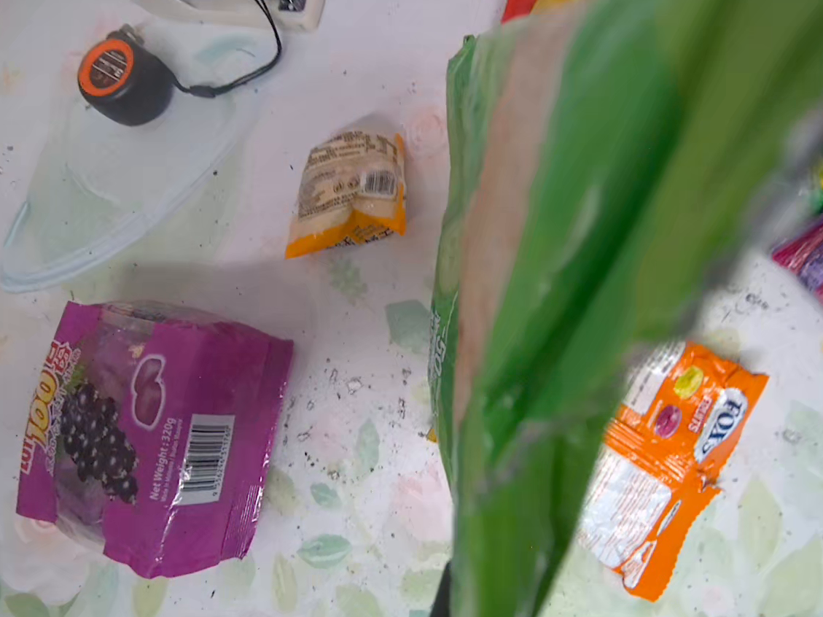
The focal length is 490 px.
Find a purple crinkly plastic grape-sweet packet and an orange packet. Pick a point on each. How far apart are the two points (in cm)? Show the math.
Purple crinkly plastic grape-sweet packet: at (160, 386), depth ≈ 27.5 cm
Orange packet: at (689, 401), depth ≈ 26.8 cm
Gap in the image plane ≈ 29.4 cm
Depth gap = 27.5 - 26.8 = 0.7 cm
Distance = √(gap in the image plane² + depth gap²) = √(29.4² + 0.7²) = 29.4 cm
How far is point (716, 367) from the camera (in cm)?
27.1
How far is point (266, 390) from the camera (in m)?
0.304
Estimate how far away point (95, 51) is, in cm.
36.4
